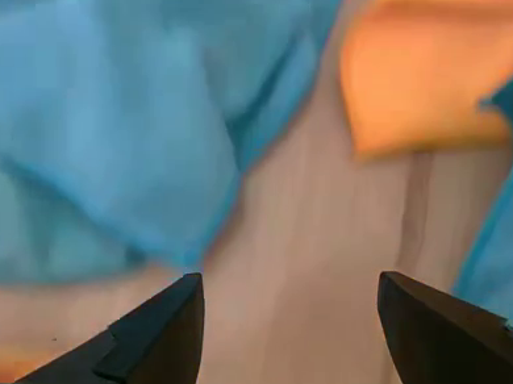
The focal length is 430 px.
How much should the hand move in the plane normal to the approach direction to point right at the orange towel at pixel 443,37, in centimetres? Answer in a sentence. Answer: The alignment correction needed for the orange towel at pixel 443,37 in the tool frame is 8.2 cm right and 7.0 cm up.
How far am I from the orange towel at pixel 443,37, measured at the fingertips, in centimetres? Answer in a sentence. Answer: From the end effector fingertips to the orange towel at pixel 443,37 it is 16.4 cm.
